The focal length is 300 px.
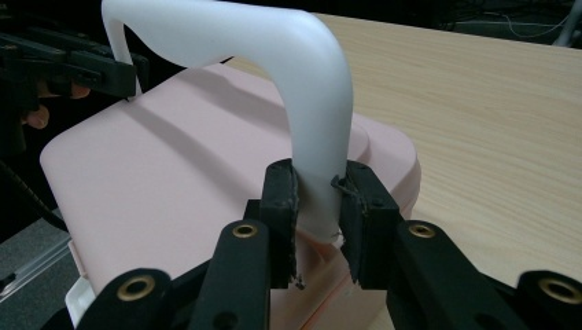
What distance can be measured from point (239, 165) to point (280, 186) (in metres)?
0.079

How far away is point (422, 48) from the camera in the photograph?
0.477 m

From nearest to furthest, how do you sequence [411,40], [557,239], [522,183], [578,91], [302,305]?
[302,305]
[557,239]
[522,183]
[578,91]
[411,40]

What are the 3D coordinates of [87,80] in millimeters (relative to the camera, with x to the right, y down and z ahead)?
(-141, -58, 205)

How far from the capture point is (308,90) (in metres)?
0.076

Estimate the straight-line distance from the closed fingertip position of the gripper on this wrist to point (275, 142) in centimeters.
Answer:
5.8

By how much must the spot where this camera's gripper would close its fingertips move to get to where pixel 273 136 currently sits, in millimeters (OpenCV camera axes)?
(-18, -22, 55)

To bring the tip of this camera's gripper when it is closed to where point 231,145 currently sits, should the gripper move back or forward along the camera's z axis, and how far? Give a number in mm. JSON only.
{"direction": "forward", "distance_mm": 57}

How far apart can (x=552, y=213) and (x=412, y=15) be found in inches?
65.64

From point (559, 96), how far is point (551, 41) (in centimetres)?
147.2

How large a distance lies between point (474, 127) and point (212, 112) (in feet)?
0.986

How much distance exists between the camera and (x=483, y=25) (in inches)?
64.37

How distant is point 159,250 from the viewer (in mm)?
110

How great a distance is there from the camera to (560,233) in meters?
0.244

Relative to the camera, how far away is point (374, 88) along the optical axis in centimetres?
42.9

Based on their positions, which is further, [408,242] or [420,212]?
[420,212]

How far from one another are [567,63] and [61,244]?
5.383 ft

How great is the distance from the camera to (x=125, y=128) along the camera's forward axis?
0.202 m

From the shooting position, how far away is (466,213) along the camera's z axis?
272 mm

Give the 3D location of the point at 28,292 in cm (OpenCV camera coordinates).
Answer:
(-99.3, 48.3, 112.4)

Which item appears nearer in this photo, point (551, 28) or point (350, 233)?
point (350, 233)

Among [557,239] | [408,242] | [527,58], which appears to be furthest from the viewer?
[527,58]

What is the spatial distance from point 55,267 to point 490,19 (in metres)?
2.427

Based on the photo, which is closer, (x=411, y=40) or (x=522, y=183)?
(x=522, y=183)

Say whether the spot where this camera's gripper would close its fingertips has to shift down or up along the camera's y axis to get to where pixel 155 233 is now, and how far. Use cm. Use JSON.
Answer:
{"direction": "down", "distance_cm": 2.1}

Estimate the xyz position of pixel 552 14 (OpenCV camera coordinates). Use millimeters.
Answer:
(1357, -776, 1539)

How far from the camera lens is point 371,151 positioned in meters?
0.154
